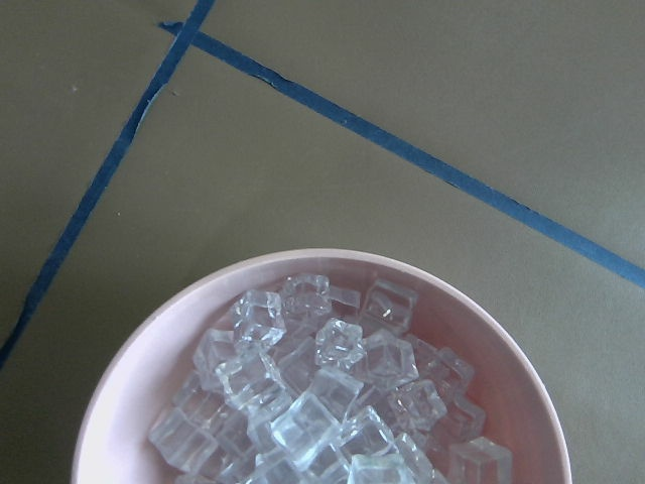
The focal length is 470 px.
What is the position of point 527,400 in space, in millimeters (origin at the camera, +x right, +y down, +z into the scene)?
(86, 67, 195)

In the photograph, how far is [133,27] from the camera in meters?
0.30

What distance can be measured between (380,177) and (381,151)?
1.6cm

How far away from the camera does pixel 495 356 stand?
20.4 centimetres

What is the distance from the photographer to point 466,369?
237 millimetres

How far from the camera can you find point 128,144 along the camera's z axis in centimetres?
29.4

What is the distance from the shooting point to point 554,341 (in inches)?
11.19

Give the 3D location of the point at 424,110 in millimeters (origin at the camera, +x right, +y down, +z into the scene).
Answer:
(63, -81, 290)

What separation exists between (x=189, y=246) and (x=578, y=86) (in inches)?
10.29

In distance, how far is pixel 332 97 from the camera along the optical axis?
292 mm

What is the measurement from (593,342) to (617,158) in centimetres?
11.4

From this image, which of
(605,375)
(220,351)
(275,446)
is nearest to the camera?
(275,446)

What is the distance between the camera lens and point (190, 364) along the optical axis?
0.25 meters

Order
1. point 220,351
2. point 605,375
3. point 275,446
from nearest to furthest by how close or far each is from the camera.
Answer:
point 275,446
point 220,351
point 605,375

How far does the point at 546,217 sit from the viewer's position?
0.940 feet

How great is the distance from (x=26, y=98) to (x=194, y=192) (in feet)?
0.41

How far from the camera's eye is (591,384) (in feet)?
0.93

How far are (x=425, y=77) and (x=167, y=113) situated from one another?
0.16 m

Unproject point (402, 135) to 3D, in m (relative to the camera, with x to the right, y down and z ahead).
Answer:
(0.049, -0.065, 0.290)

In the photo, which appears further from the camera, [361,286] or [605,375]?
[605,375]

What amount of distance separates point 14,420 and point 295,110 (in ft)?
0.86

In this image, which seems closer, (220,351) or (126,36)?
(220,351)
